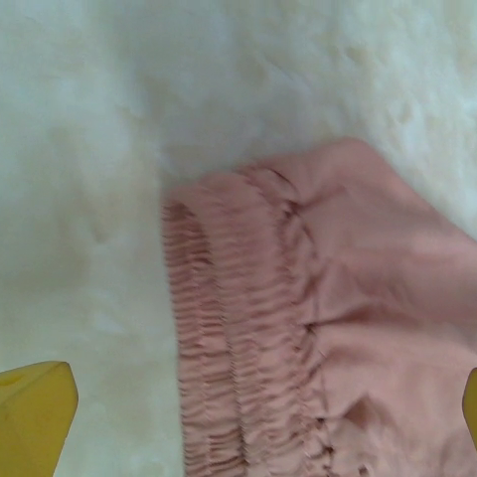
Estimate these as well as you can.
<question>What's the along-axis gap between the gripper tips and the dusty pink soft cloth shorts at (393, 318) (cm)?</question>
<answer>approx. 8.1 centimetres</answer>
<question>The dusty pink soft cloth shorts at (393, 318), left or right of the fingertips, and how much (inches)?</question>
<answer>2.3 inches right</answer>
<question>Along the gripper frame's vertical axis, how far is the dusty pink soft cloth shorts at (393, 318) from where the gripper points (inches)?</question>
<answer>1.6 inches down</answer>
